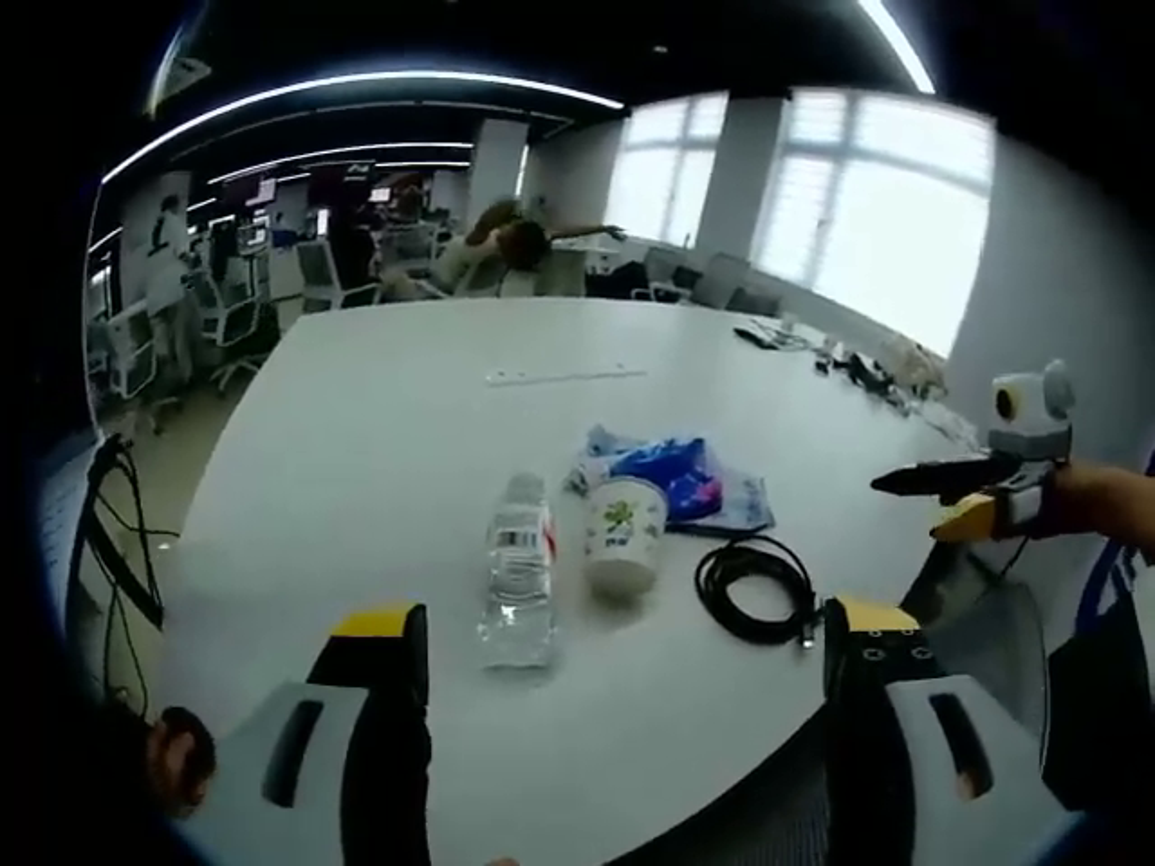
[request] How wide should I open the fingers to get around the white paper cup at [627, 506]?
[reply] 5.4 centimeters
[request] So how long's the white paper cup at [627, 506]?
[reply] 10.0 centimeters
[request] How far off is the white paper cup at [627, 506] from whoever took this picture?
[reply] 30.1 centimeters
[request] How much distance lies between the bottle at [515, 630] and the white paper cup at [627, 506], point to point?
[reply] 13.0 centimeters
